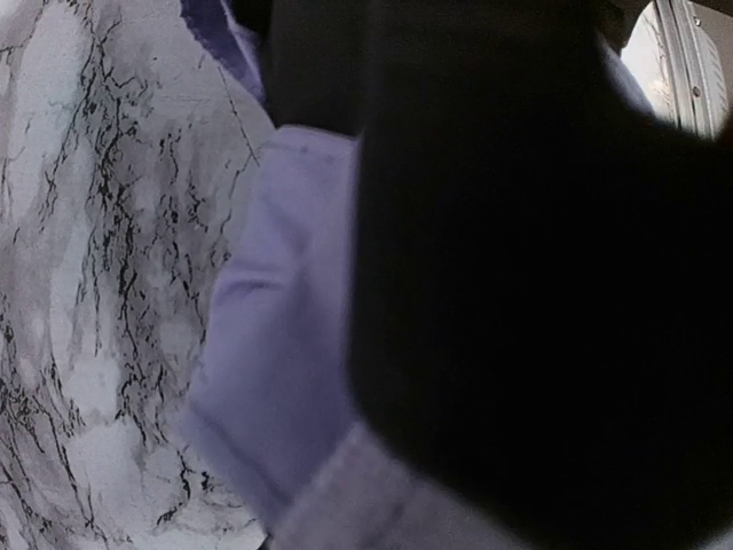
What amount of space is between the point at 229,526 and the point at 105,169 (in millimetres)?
118

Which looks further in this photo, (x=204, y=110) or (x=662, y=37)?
(x=662, y=37)

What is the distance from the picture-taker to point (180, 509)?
0.10m

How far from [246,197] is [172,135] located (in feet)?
0.10

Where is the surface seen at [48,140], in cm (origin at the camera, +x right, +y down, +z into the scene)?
(-9.7, -4.2, 8.1)

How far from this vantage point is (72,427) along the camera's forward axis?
8.8 cm

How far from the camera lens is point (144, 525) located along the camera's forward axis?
96 millimetres

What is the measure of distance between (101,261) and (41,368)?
3.9cm

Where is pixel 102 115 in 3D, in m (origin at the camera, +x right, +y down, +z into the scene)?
(-0.080, -0.049, 0.087)

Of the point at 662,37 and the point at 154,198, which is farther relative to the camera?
the point at 662,37

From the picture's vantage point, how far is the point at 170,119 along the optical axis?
94 mm

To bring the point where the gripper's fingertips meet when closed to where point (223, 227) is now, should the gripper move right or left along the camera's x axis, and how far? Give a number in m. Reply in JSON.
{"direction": "left", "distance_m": 0.043}

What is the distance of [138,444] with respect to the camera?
95 mm

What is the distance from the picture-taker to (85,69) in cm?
8.3

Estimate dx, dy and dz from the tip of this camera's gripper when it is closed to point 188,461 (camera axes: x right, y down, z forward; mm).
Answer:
(-58, 1, 8)

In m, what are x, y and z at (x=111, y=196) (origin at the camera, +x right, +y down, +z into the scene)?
(-0.074, -0.024, 0.090)

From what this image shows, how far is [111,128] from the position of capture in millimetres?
88

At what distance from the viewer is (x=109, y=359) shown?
92mm

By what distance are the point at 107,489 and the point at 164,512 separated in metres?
0.02

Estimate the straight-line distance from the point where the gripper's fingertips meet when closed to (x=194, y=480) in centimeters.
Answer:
5.8

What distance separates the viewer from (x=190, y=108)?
0.313 ft

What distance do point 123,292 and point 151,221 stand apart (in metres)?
0.02

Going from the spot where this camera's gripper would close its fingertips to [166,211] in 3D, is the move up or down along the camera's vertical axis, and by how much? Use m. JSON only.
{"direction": "up", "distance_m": 0.073}

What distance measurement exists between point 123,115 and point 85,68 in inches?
0.93

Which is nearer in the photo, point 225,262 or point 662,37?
point 225,262
